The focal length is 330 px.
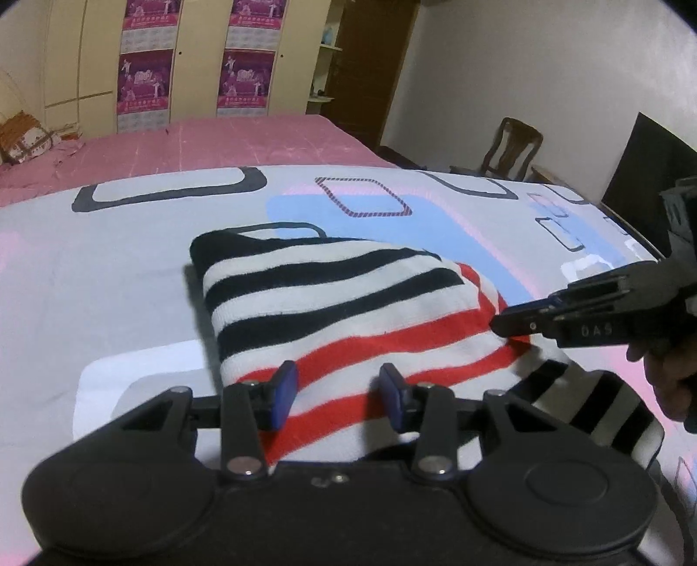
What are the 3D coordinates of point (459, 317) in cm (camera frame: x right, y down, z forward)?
(7.7, 1.4, 20.3)

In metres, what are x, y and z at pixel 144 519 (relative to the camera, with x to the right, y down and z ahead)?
(-0.034, 0.039, 0.038)

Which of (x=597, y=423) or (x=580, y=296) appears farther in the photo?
(x=580, y=296)

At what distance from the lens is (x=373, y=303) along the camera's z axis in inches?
7.96

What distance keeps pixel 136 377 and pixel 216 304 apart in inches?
2.63

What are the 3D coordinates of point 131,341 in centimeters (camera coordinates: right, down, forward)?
(-13.3, 2.9, 17.2)

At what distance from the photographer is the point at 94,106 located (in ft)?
4.640

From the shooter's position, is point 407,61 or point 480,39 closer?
point 480,39

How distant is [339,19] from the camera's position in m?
2.144

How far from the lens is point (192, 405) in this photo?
9.2 cm

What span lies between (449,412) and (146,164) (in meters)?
1.340

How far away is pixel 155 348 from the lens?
175 millimetres

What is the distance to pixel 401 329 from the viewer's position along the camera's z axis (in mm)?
191

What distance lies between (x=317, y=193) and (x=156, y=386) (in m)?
0.304

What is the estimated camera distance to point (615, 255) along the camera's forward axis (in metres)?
0.569

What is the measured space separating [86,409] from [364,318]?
0.174 m

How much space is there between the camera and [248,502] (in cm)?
4.8

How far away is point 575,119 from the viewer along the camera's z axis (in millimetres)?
1590

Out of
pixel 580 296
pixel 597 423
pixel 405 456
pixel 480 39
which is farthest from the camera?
pixel 480 39

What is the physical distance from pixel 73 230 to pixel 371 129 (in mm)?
3530

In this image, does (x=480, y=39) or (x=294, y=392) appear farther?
(x=480, y=39)

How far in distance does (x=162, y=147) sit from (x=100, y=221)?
3.909ft

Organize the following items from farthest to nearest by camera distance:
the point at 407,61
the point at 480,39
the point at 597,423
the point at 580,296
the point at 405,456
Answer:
the point at 407,61 → the point at 480,39 → the point at 580,296 → the point at 597,423 → the point at 405,456
